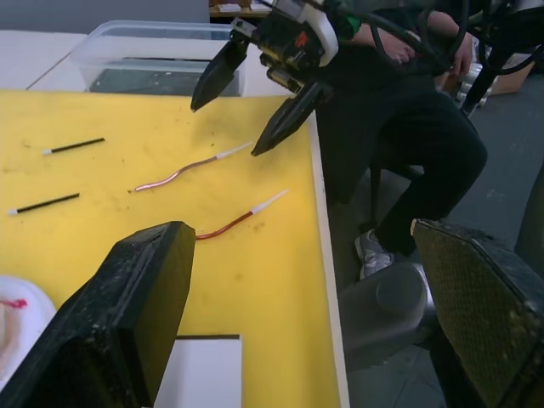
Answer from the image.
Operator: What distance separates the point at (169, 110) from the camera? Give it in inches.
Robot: 15.2 in or so.
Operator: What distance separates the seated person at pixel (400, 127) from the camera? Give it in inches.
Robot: 35.0 in or so.
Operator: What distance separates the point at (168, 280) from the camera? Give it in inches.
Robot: 2.9 in or so.
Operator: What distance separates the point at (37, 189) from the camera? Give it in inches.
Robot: 11.1 in or so.
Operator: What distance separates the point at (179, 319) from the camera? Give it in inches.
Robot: 3.3 in or so.
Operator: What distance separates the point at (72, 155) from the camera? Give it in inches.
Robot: 12.6 in or so.
